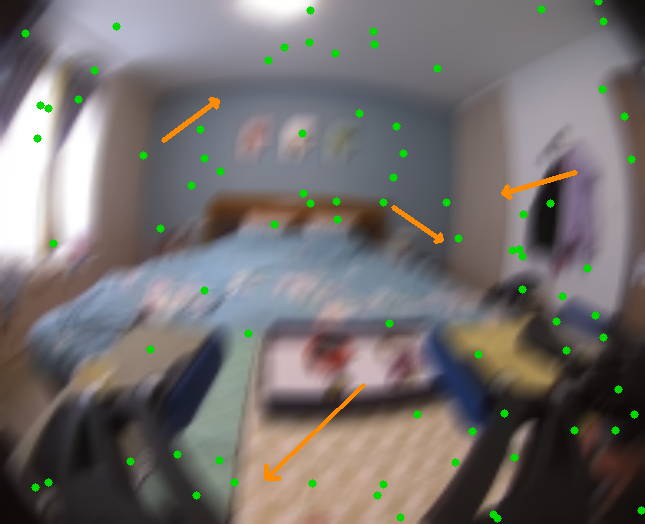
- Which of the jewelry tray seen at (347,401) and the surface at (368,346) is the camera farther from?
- The surface at (368,346)
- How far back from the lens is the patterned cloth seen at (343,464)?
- 176 millimeters
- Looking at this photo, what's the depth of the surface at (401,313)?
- 789 millimeters
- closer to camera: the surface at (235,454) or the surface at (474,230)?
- The surface at (235,454)
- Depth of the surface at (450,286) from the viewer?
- 1184 millimeters
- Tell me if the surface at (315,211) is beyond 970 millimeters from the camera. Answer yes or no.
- Yes
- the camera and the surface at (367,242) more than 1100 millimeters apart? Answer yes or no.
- Yes
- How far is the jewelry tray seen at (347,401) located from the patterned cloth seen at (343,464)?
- 82 millimeters
